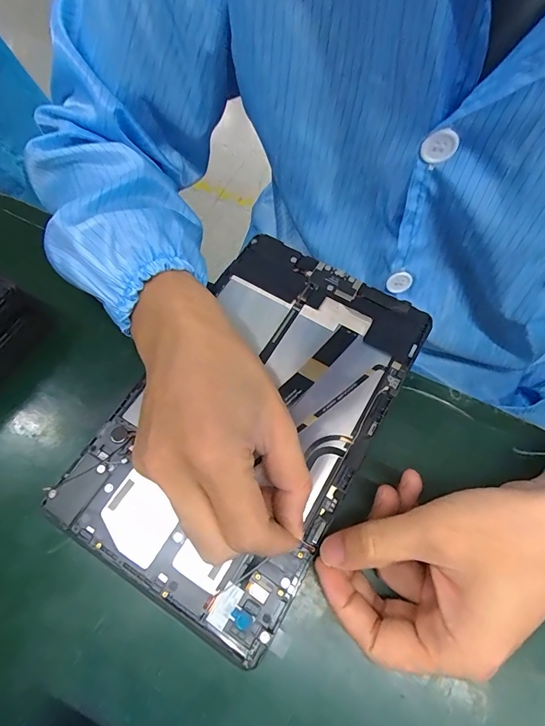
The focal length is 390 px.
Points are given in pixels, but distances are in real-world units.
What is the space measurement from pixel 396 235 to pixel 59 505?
280 millimetres

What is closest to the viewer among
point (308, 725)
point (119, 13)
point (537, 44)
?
point (537, 44)

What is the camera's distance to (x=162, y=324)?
0.215 meters

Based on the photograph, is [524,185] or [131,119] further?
[131,119]

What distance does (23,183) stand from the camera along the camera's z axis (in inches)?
30.46

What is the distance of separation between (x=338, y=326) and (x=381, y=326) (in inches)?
1.20

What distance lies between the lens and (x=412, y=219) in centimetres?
26.2

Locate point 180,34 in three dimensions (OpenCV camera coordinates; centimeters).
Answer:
(-5.6, -20.1, 23.5)

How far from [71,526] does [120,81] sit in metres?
0.284

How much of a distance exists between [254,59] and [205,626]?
0.334m

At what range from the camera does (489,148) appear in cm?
21.0

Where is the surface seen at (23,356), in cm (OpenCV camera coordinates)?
(-18.5, -0.5, 28.6)

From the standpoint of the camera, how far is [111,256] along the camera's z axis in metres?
0.229

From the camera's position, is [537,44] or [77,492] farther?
[77,492]

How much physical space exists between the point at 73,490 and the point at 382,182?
0.278m

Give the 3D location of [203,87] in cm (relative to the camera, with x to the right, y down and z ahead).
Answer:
(-4.7, -18.6, 26.1)

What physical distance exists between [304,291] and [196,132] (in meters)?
0.145

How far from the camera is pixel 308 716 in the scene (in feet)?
0.680

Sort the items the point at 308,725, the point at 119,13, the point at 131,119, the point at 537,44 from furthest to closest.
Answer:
1. the point at 131,119
2. the point at 119,13
3. the point at 308,725
4. the point at 537,44

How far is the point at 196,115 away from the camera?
0.916 ft

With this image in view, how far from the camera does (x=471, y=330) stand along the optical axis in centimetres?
33.8

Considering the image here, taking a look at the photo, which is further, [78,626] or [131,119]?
[131,119]

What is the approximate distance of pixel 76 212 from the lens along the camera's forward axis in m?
0.239
